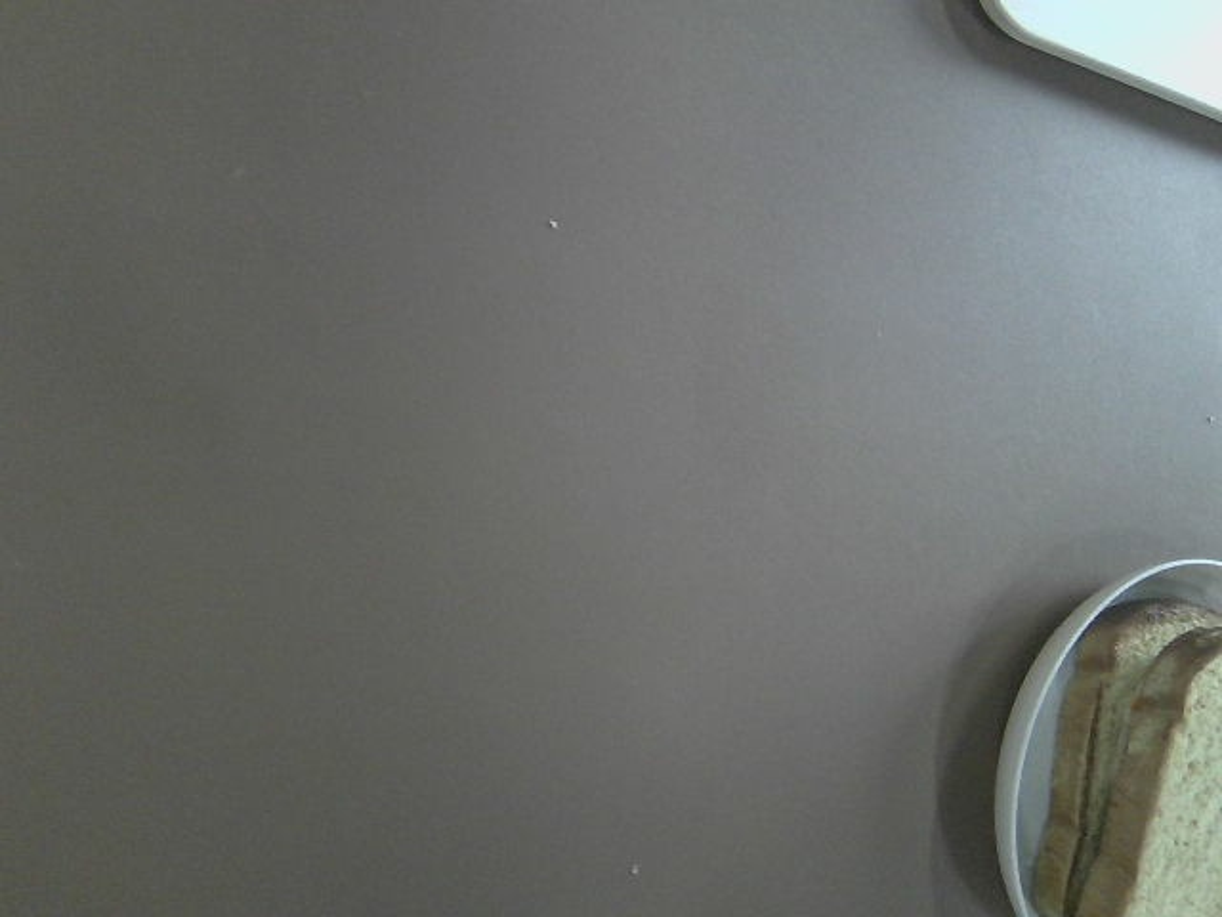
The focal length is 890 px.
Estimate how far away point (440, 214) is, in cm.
28.8
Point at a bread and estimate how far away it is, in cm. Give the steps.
Location: (1127, 639)
Opposite edges: (1039, 853), (1165, 602)
Size in the image = sqrt((1165 - 1039)^2 + (853 - 602)^2) = 281 px
Physical size ≈ 12.3 cm
Distance from the camera = focal length * physical size / size in the image = 890 * 12.3 / 281 = 39.0 cm
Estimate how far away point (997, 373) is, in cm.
37.6
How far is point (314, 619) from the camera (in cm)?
27.8
